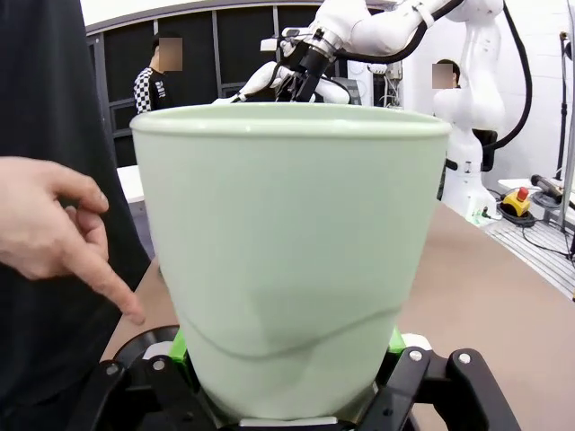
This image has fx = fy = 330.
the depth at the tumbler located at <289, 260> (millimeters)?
Roughly 62 mm.
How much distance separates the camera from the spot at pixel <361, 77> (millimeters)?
Roughly 3205 mm from the viewpoint.
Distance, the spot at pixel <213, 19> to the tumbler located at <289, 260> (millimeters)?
4701 mm
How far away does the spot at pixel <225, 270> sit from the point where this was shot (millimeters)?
Estimated at 65 mm.
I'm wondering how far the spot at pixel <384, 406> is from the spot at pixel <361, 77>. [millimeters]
Roughly 3595 mm in a straight line.
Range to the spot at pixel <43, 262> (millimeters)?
Roughly 174 mm.
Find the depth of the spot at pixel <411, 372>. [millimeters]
The depth is 88 mm.
